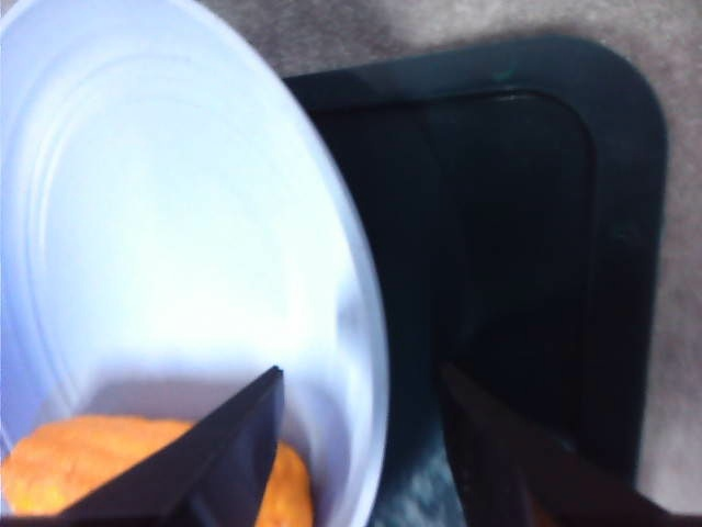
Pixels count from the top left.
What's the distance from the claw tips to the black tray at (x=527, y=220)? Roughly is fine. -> I estimate 2 inches.
